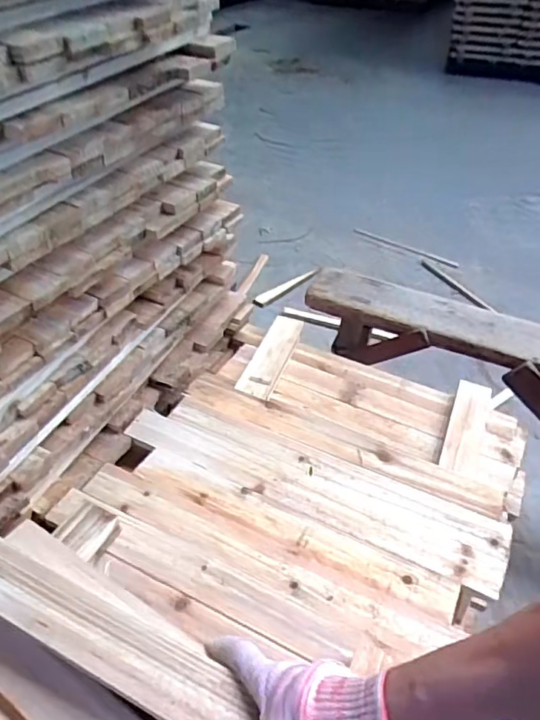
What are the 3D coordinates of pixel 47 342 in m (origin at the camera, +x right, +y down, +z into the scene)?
(-0.260, -0.020, 0.637)

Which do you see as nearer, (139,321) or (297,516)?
(297,516)

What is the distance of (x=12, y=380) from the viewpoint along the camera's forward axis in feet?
1.995

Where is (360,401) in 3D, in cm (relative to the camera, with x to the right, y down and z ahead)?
(14.9, 6.9, 89.3)

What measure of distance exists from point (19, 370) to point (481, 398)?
682 mm

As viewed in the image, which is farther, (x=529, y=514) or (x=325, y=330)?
(x=325, y=330)

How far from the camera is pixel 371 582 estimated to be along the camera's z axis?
2.036 feet

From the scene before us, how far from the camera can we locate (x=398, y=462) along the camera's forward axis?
0.750 meters

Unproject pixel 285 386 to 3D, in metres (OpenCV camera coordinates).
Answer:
(0.026, 0.044, 0.918)

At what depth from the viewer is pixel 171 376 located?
84.4 cm

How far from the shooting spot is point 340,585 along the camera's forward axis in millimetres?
618

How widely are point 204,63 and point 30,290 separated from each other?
36.1 cm

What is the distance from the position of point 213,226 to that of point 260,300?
1080 millimetres

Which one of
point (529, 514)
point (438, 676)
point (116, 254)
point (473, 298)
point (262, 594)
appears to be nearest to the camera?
point (438, 676)

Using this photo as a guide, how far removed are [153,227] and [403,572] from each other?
1.756 ft

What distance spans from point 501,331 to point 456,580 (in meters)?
0.669

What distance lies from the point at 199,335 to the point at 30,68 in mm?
485

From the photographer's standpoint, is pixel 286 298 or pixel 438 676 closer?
pixel 438 676

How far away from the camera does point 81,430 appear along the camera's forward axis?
2.325ft

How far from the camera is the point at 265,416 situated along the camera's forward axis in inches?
31.64

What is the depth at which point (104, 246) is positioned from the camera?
0.677m

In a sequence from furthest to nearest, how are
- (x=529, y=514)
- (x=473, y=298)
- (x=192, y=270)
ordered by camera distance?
(x=473, y=298) → (x=529, y=514) → (x=192, y=270)

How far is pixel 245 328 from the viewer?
1007 millimetres
